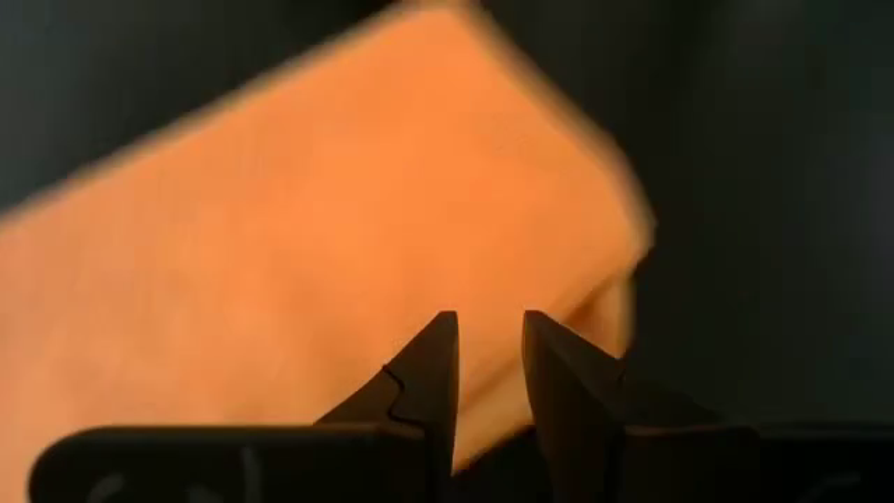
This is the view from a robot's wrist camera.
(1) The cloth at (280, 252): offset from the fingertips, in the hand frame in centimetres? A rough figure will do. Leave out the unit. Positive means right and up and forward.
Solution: [-7, +1, +4]
